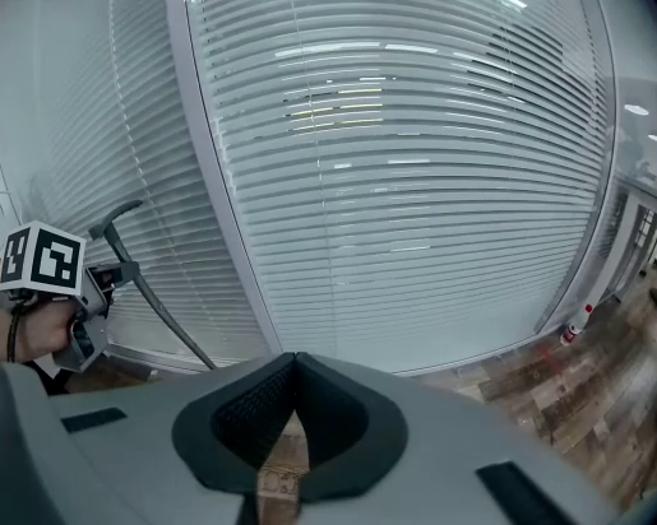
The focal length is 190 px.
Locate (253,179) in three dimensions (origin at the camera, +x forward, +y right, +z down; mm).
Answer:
(279, -117, -135)

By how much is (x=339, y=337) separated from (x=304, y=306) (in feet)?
0.473

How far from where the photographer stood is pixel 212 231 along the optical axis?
12.50 inches

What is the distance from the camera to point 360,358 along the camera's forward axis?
0.554m

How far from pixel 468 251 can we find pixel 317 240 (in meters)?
0.321

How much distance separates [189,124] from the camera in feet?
0.697

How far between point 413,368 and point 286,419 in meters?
0.680

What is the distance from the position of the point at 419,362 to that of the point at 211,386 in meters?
0.701

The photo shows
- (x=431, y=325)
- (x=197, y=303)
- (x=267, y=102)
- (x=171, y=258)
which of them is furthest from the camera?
(x=431, y=325)

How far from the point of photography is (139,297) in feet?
1.293

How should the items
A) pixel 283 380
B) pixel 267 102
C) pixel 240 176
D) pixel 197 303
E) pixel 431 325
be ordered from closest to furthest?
pixel 283 380 → pixel 267 102 → pixel 240 176 → pixel 197 303 → pixel 431 325

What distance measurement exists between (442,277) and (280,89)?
1.504ft

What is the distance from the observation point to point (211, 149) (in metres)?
0.238

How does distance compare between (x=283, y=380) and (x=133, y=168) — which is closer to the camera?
(x=283, y=380)

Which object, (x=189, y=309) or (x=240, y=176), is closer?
(x=240, y=176)

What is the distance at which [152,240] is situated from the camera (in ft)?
1.035

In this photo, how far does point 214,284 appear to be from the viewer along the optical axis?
1.261 ft

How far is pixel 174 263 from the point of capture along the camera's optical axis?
34.8 centimetres

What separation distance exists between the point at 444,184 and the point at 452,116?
0.363ft

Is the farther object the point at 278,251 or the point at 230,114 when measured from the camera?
the point at 278,251

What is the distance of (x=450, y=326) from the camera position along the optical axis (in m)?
0.500

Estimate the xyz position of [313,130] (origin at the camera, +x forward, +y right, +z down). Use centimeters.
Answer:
(24.9, -1.7, -19.2)

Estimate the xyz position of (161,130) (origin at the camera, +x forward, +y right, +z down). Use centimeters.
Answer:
(21.1, -26.9, -22.6)
